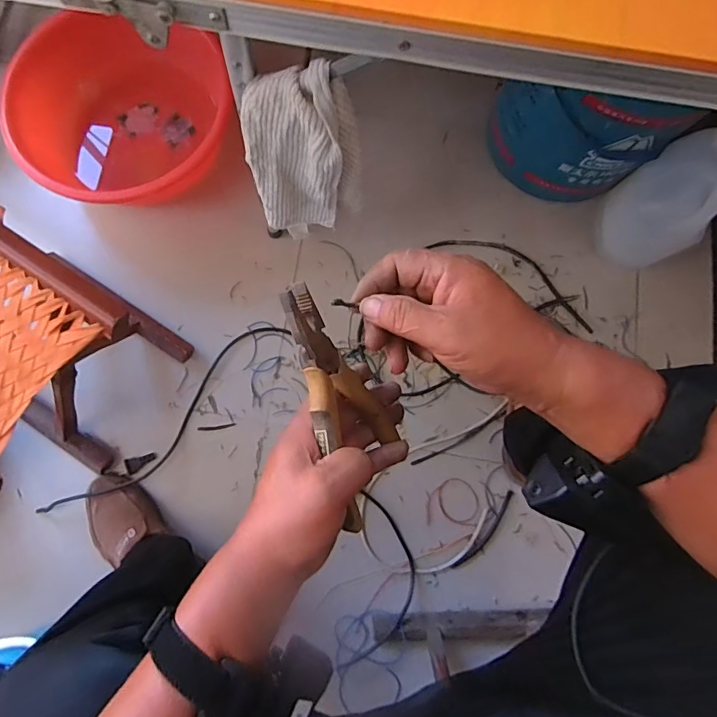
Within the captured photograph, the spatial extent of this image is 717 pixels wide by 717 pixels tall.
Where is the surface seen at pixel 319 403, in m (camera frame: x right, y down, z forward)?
(-0.028, 0.029, 0.317)

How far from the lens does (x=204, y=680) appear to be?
0.886ft

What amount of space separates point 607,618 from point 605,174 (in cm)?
62.3

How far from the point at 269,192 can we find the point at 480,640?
715 millimetres

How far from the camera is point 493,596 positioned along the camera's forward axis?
774 millimetres

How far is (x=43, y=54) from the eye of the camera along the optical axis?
729 mm

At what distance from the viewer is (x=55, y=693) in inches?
13.88

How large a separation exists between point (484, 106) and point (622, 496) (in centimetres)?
69.3

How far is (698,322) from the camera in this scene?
0.842 metres

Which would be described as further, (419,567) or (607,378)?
(419,567)

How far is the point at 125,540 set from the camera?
69.2 centimetres

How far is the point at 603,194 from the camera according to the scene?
0.796 m

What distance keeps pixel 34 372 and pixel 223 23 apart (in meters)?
0.415

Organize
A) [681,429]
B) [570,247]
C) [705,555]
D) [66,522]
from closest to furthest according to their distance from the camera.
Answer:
[681,429], [705,555], [66,522], [570,247]

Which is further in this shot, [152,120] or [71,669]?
[152,120]

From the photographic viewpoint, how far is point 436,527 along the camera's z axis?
78.1 cm

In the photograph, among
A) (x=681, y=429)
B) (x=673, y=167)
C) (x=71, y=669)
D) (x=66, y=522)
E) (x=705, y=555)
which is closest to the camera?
(x=681, y=429)

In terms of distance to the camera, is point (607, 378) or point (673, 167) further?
point (673, 167)

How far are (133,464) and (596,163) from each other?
0.865m

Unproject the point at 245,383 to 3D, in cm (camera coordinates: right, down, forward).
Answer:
(-19.7, 4.0, 79.1)

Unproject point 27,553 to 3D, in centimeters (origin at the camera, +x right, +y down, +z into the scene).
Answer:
(-53.0, 30.7, 73.0)

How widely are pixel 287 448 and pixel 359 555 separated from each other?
0.527 m

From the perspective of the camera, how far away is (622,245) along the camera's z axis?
767mm
